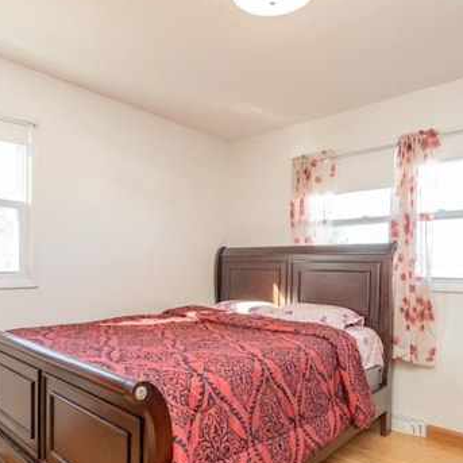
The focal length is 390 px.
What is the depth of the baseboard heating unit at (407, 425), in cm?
292.6
